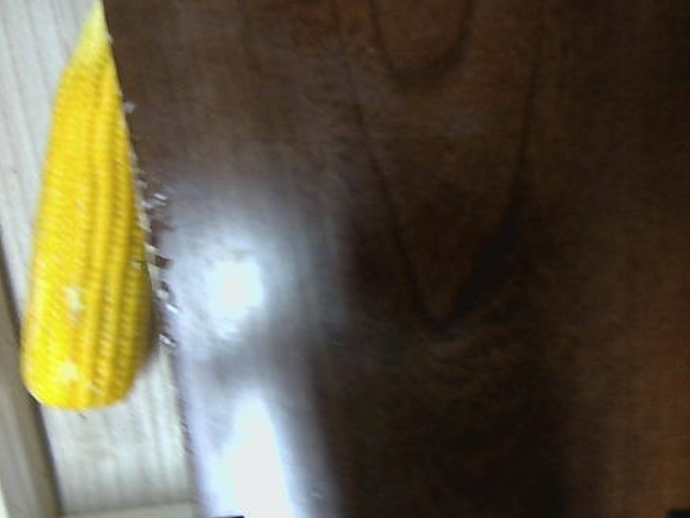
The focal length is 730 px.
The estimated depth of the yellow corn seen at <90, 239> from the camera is 31 cm.
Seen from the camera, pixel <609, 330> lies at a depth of 26 cm.
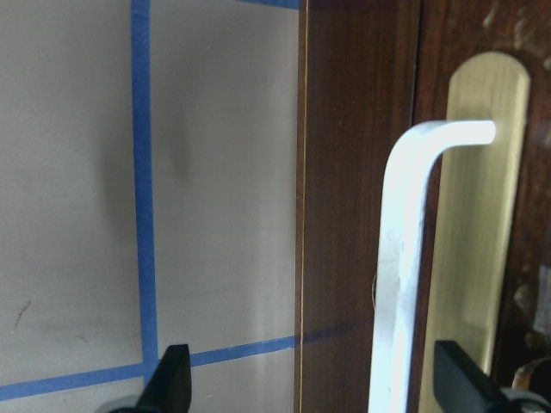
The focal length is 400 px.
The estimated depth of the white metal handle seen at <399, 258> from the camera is 13 cm.
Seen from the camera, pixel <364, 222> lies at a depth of 21 cm.
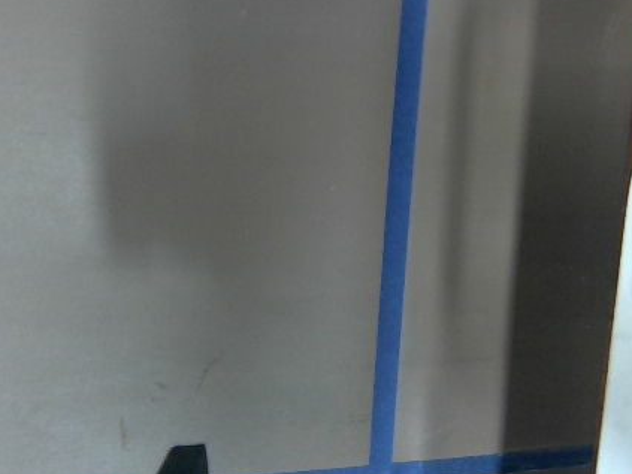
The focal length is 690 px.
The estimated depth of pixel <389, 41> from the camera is 25 cm.
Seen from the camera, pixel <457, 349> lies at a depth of 29 cm.
